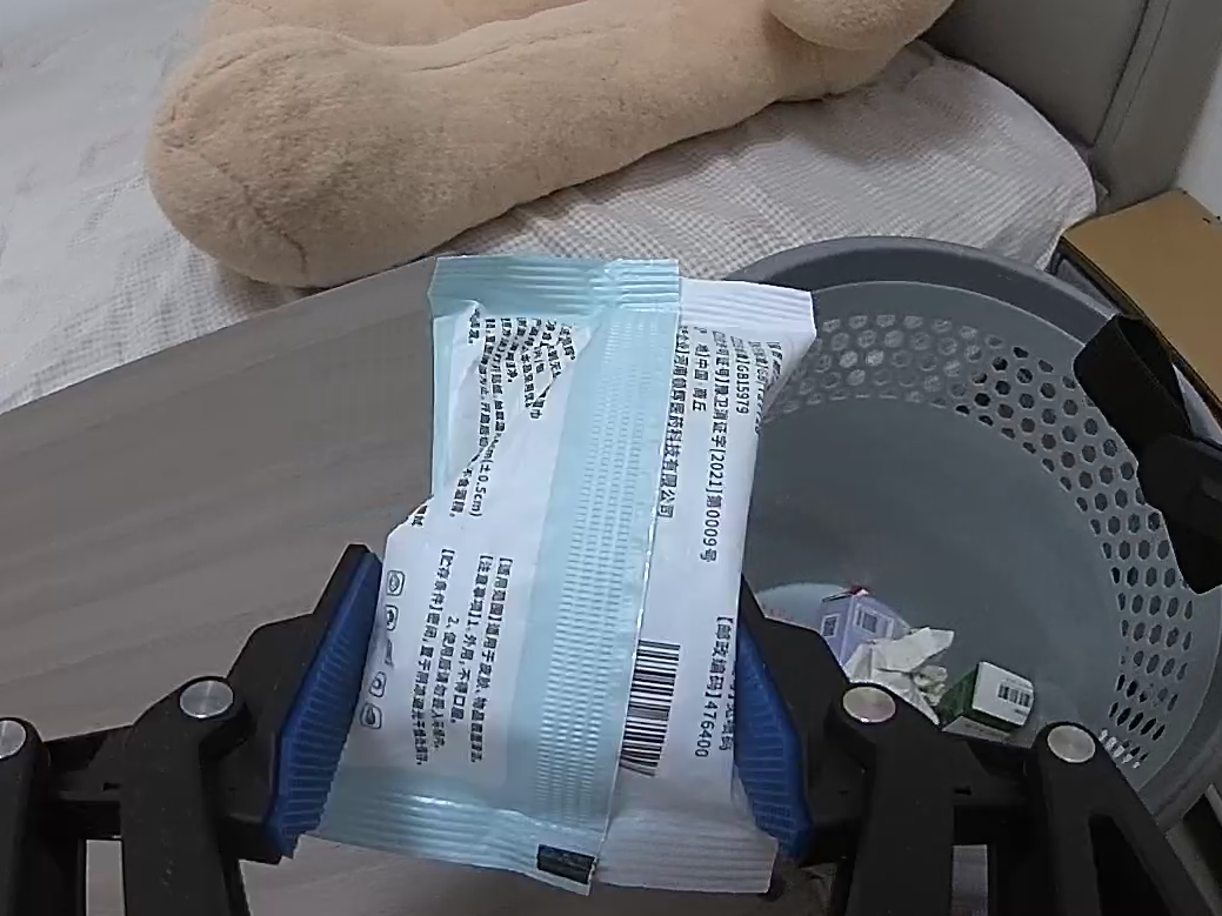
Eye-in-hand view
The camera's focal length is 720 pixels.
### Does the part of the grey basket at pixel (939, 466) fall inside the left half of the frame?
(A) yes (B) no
(B)

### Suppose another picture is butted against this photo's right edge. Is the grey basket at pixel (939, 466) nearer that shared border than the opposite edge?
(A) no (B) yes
(B)

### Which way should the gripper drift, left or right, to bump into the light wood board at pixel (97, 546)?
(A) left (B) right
(A)

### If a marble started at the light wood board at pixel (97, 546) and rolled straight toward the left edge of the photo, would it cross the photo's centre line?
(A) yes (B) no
(B)

